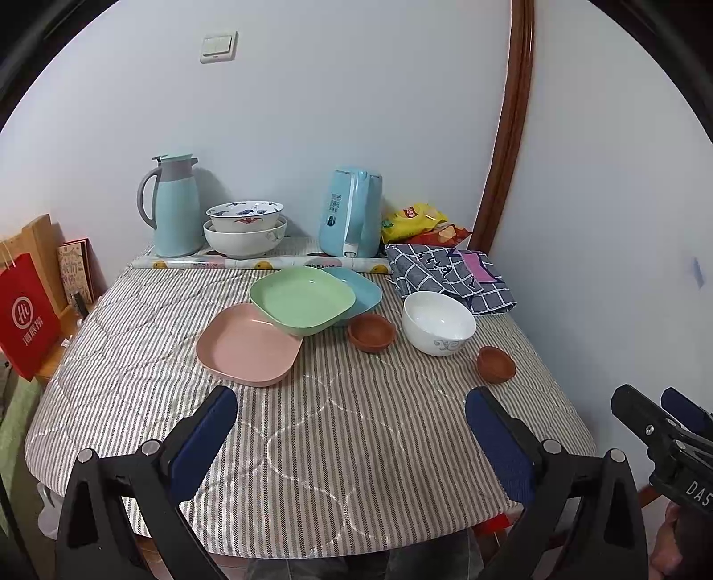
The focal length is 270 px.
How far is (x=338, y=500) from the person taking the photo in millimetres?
228

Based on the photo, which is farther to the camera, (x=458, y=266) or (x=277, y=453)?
(x=458, y=266)

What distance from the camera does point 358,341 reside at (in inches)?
14.99

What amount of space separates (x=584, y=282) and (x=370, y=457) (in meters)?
0.562

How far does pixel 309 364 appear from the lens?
14.51 inches

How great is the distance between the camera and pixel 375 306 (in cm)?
45.6

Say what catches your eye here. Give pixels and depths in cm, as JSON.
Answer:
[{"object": "rolled mat", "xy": [263, 263], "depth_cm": 53.3}, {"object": "pink plate", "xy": [248, 345], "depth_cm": 37.3}, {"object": "white bowl", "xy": [437, 322], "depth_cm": 45.0}, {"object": "folded checked cloth", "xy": [449, 275], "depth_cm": 55.9}, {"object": "light-blue thermos jug", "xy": [171, 208], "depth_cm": 47.4}, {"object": "blue kettle", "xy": [352, 219], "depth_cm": 50.5}]

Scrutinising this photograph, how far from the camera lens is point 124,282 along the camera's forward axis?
1.444 ft

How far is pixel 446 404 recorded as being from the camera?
342 millimetres

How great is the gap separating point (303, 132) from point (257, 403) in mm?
599

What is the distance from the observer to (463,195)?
0.721 metres

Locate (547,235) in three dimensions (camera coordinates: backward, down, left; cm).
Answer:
(-53.8, -18.8, -48.8)

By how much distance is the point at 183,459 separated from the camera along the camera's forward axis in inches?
2.46

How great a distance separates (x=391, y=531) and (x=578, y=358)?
538 millimetres

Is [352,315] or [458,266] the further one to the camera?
[458,266]

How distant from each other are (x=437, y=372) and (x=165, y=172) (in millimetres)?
658

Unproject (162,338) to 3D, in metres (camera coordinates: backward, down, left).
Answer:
(-0.354, 0.044, 0.298)
